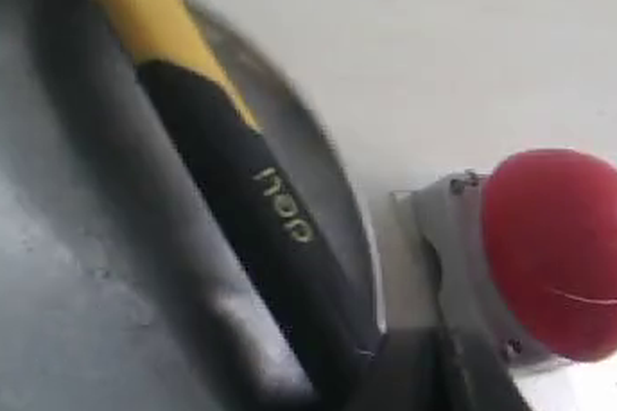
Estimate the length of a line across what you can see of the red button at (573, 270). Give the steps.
Actual size ≈ 8.0 cm
Edges: (573, 151), (573, 358)
Size in pixels = 358 − 151 = 207 px
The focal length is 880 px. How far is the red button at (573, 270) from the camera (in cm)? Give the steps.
Distance from the camera = focal length × actual size ÷ size in pixels = 880 × 8.0 ÷ 207 = 34.0 cm
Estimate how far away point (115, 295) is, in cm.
26.6
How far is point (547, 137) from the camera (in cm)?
45.5
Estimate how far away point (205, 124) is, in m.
0.265
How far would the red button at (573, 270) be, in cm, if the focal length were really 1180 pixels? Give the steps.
Distance from the camera = focal length × actual size ÷ size in pixels = 1180 × 8.0 ÷ 207 = 45.6 cm
